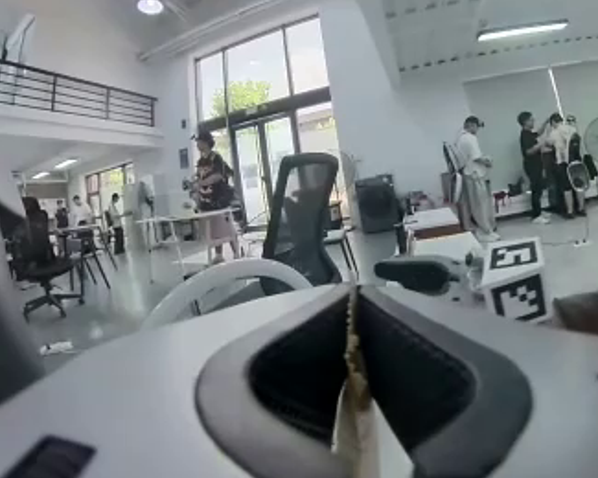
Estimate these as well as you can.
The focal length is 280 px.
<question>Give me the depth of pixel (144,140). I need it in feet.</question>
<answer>18.6</answer>
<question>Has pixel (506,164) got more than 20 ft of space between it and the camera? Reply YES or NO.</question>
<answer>NO</answer>
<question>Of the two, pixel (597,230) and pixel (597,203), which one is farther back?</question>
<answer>pixel (597,203)</answer>
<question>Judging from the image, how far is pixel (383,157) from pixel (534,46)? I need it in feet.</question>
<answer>11.0</answer>
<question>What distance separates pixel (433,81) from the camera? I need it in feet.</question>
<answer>11.9</answer>
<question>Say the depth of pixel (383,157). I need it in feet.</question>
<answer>13.9</answer>
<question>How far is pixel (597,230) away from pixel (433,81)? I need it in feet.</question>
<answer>10.8</answer>
